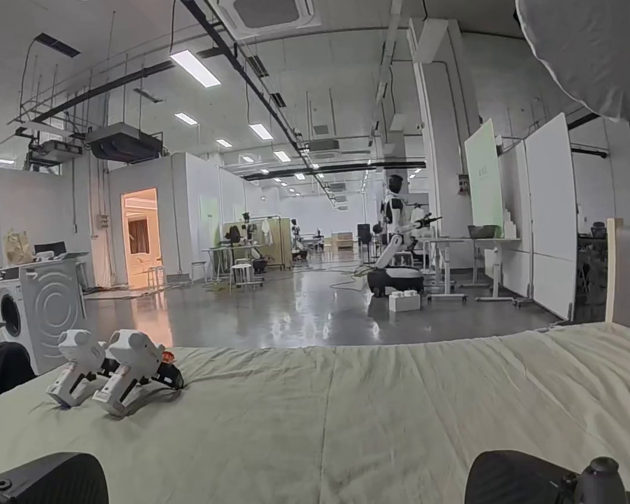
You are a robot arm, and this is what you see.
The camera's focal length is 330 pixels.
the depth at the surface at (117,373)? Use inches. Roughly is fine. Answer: It's 25 in away.
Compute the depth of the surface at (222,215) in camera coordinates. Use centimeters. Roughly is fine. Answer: Roughly 744 cm.
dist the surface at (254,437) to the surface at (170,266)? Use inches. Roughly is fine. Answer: I'd say 271 in.
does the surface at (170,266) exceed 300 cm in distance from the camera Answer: yes
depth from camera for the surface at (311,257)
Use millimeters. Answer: I'd estimate 6935 mm.
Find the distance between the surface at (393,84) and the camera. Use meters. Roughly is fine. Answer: 6.38 m or so.
